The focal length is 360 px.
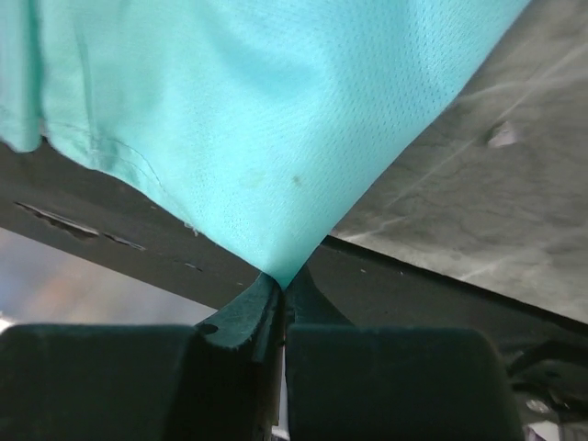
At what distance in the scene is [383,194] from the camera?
13.9cm

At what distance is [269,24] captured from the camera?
0.321 ft

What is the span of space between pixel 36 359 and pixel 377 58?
9.4cm

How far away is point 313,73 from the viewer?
0.101 metres

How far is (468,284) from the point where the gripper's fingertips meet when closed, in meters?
0.082

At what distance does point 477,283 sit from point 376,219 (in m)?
0.055

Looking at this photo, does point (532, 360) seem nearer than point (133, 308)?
Yes

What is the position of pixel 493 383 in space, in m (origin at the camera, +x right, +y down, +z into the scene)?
(0.016, 0.014, 0.031)

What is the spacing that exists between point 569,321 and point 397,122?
0.127 metres

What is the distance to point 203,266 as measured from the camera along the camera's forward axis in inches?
8.85

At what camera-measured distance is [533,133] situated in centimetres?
10.3

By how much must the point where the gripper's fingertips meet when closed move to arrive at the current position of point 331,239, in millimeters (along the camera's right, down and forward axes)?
(19, -9, 21)

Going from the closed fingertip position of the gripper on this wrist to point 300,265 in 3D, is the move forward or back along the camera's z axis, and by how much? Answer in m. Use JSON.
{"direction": "back", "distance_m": 0.021}

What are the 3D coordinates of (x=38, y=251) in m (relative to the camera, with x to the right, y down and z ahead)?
(-0.226, 0.028, 0.307)

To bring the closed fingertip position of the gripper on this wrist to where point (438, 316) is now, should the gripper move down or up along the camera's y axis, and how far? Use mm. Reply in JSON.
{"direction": "down", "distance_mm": 31}

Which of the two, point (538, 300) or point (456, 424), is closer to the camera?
point (456, 424)

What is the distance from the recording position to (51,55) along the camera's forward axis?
0.397 ft

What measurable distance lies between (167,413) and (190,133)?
0.112 m

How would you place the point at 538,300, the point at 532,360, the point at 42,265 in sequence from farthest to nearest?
the point at 42,265 → the point at 532,360 → the point at 538,300

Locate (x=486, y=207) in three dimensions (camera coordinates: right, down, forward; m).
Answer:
(0.066, -0.004, 0.127)

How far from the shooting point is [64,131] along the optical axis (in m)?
0.137

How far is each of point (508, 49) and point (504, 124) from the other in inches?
0.86

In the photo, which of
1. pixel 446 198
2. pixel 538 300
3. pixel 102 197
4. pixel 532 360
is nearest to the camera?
pixel 446 198

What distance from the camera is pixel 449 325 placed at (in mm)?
186

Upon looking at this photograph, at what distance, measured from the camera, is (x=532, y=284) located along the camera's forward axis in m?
0.147

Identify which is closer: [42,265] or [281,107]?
[281,107]
